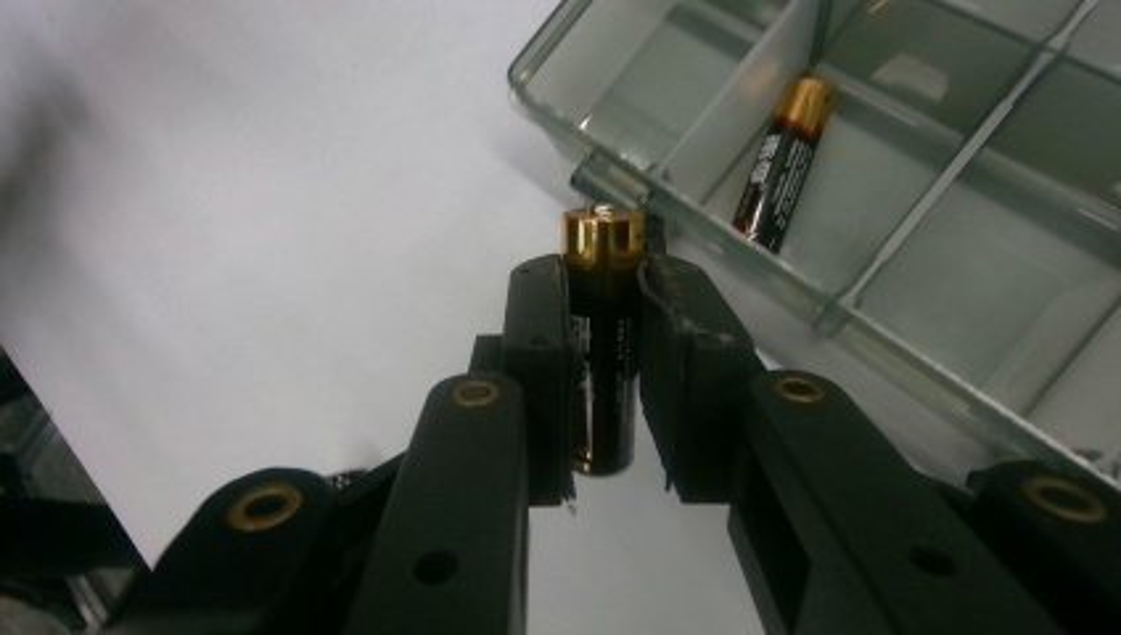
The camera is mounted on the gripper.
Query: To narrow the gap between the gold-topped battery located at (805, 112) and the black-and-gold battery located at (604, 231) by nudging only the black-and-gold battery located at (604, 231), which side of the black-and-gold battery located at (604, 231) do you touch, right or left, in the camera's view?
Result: Left
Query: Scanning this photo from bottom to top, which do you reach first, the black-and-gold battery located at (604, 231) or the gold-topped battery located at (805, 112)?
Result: The black-and-gold battery
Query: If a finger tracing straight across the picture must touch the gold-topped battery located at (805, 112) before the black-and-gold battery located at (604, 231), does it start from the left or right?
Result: Right
